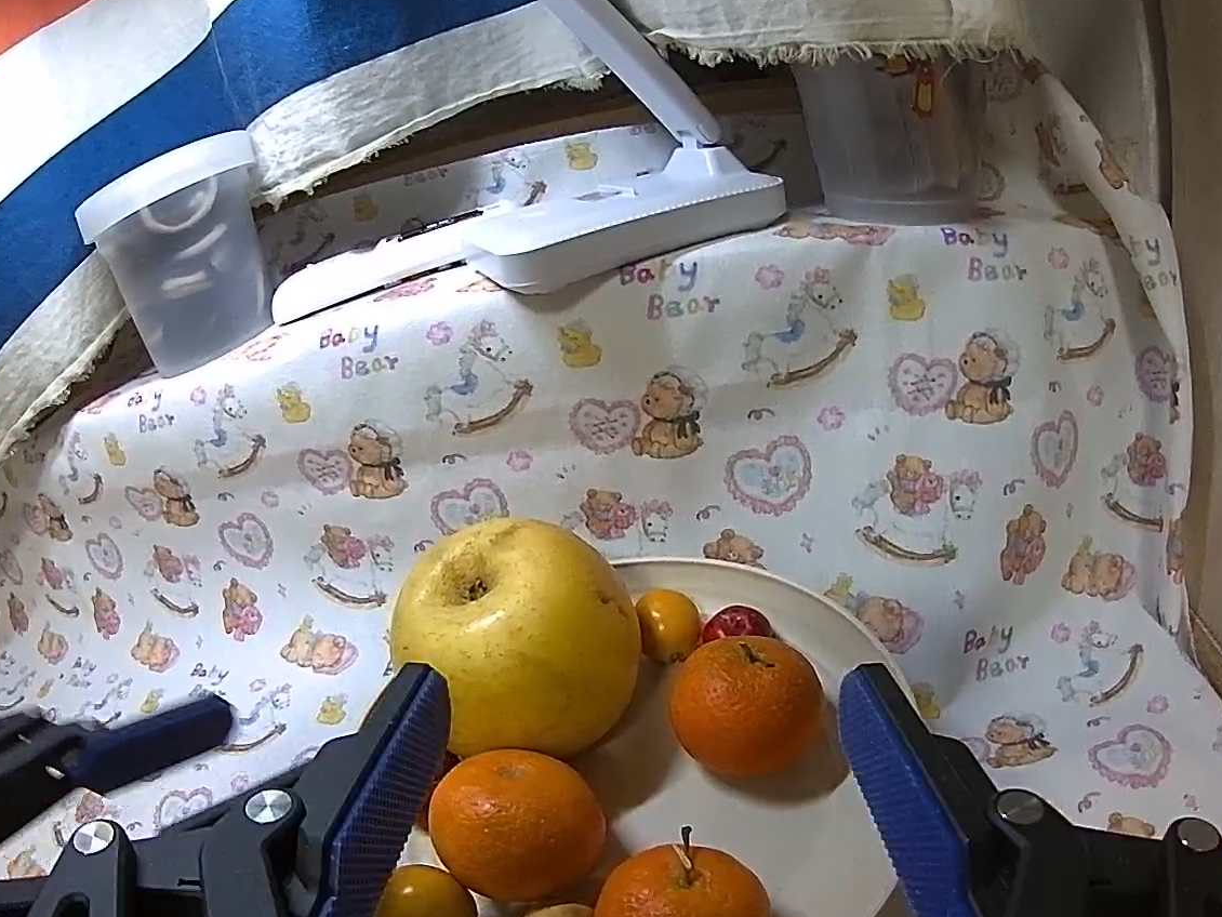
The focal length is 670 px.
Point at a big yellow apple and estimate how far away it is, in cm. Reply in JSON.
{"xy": [528, 624], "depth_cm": 19.1}
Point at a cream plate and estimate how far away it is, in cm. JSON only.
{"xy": [798, 824], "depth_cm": 18.6}
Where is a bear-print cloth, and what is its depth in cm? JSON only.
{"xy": [943, 428], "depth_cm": 24.9}
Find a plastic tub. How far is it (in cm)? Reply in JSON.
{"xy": [894, 131], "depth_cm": 22.5}
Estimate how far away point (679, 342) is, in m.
0.253
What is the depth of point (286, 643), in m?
0.304
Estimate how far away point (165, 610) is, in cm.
32.0
